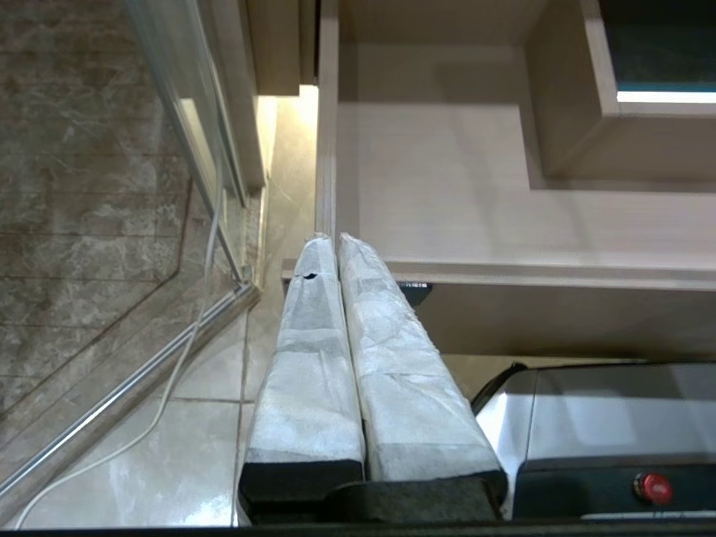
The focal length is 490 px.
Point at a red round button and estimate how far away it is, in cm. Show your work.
Location: (652, 485)
Endpoints: (635, 488), (671, 488)
Size in pixels = 671 − 635 = 36 px
Actual size ≈ 2.9 cm
Depth = focal length × actual size / size in pixels = 490 × 2.9 / 36 = 39.5 cm
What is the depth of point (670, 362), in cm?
47.0
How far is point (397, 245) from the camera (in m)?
0.502
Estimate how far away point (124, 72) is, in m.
0.874
